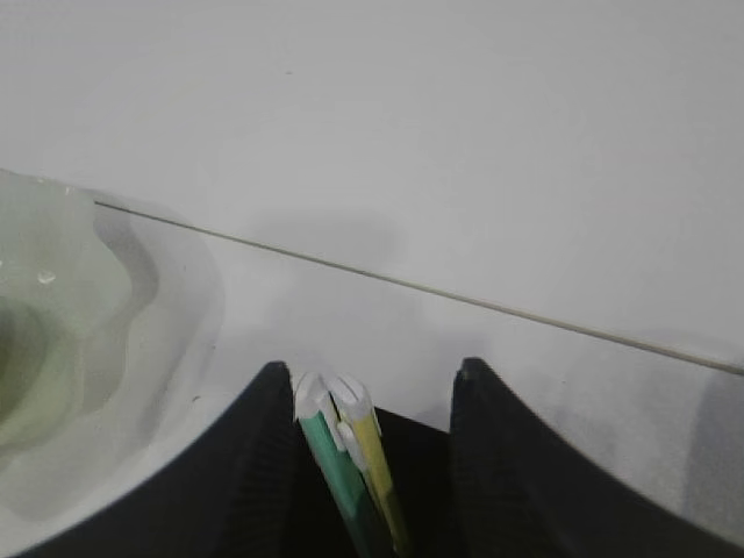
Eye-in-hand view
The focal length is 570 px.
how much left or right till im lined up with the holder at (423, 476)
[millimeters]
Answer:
right: 21mm
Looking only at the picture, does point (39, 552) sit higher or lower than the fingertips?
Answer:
lower
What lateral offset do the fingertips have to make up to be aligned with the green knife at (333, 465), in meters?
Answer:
left: 0.013m
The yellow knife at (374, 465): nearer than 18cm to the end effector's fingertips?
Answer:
yes
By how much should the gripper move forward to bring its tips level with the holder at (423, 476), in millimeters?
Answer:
61mm
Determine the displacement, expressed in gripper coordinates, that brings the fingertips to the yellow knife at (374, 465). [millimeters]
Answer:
right: 3mm, then down: 88mm, then forward: 64mm
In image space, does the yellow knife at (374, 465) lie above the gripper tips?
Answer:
no
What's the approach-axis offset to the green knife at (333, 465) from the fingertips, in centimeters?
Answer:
6.3cm
